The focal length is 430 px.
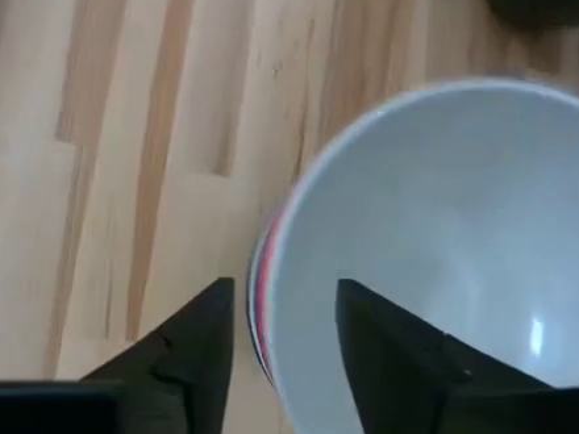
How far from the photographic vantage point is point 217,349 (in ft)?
0.27

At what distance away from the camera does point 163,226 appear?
27.0cm

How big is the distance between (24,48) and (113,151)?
3.55 inches

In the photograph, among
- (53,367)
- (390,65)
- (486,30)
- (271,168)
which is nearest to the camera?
(53,367)

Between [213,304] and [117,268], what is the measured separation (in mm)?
195

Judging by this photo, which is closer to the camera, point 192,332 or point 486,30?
point 192,332

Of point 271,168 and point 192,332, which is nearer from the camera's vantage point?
point 192,332

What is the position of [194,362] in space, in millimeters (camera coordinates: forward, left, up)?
(64, 15, -22)

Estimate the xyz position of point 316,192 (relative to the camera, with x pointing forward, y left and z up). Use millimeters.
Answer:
(141, -8, 8)

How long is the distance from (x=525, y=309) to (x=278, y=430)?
0.544ft

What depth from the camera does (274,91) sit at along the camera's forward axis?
1.001 ft

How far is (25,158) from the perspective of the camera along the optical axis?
254mm

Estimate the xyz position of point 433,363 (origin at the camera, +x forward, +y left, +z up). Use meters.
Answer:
(0.065, -0.021, -0.022)

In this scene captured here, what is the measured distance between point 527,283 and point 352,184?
9.0cm

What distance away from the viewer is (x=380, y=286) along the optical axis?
18.2 cm

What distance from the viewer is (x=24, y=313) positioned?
240 mm

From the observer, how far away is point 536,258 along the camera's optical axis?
179 mm

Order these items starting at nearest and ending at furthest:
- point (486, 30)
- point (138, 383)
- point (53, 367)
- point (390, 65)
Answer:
1. point (138, 383)
2. point (53, 367)
3. point (390, 65)
4. point (486, 30)

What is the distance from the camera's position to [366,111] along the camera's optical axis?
1.054ft

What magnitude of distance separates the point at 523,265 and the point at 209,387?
0.15 m

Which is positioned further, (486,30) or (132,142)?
(486,30)

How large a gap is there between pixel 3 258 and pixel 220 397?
0.733ft

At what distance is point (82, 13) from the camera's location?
0.28m
